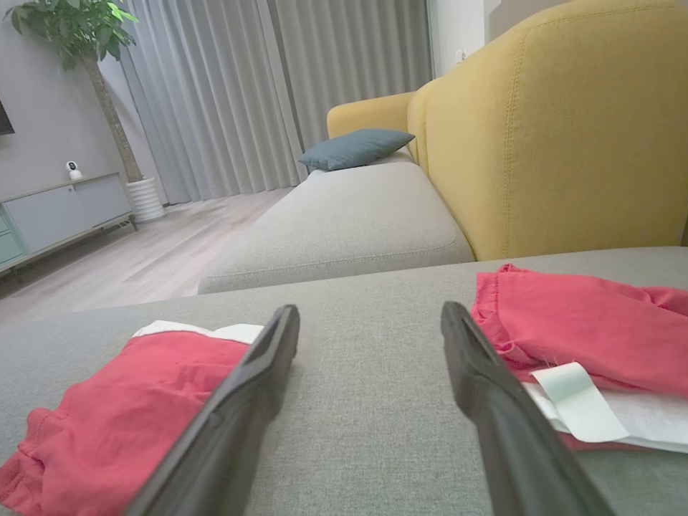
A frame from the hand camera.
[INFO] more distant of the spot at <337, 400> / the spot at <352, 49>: the spot at <352, 49>
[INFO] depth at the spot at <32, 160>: 262 centimetres
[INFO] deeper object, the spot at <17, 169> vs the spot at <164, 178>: the spot at <164, 178>
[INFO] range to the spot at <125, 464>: 19 centimetres
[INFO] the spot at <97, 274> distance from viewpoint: 211 centimetres
